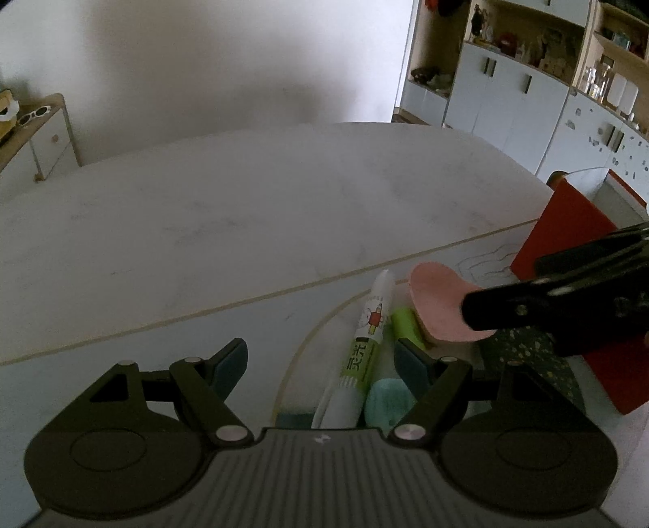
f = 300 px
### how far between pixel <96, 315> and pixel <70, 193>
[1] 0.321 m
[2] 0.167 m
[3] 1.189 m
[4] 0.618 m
2

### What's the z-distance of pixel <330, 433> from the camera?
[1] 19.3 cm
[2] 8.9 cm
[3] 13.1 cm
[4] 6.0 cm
4

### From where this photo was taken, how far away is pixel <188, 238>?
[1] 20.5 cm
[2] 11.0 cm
1

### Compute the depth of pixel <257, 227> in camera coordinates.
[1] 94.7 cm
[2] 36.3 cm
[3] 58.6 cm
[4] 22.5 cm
4

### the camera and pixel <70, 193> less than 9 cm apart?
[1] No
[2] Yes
1

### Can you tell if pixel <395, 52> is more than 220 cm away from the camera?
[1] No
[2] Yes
1

